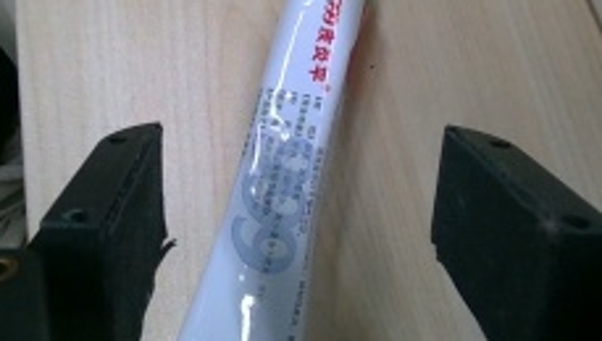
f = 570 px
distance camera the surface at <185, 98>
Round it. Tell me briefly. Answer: The camera is 16 centimetres from the surface at <185, 98>.
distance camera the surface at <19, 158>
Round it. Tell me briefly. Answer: The camera is 28 centimetres from the surface at <19, 158>.
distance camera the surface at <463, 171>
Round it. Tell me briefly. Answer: The camera is 9 centimetres from the surface at <463, 171>.
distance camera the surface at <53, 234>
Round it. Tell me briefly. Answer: The camera is 7 centimetres from the surface at <53, 234>.
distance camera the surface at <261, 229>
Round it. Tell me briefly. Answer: The camera is 13 centimetres from the surface at <261, 229>.
